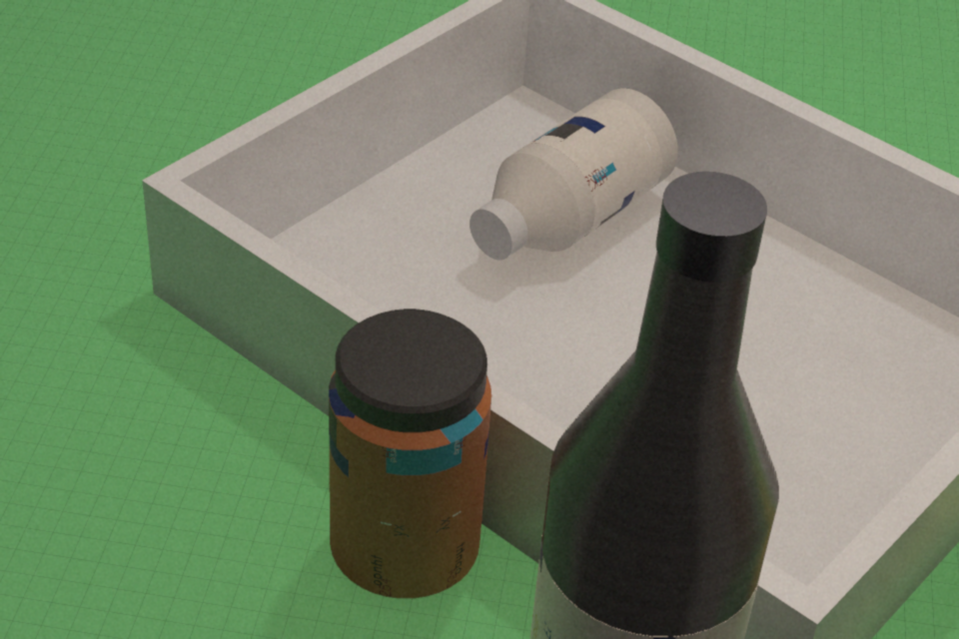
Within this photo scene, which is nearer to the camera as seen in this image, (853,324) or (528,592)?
(528,592)

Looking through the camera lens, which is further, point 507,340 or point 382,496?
point 507,340

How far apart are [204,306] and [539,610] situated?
334 mm

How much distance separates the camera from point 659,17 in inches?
44.49

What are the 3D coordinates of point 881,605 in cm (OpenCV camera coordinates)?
(17.4, 12.4, 73.4)

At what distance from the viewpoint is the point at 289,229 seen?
3.079 feet

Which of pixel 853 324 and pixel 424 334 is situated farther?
pixel 853 324

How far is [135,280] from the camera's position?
90.4 cm

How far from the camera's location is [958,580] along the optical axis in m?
0.779

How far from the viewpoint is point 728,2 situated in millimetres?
1149

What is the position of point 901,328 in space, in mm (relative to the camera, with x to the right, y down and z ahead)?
(225, 5, 903)

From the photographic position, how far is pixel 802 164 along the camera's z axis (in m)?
0.934

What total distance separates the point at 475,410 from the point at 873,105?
1.565ft

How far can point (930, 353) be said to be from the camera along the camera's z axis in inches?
35.02

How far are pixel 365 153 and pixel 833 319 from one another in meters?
0.276

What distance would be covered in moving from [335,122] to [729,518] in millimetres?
454

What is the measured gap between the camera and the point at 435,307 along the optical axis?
89.6cm

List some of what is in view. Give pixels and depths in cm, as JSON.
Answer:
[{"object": "bottle", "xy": [576, 176], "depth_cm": 90.0}]
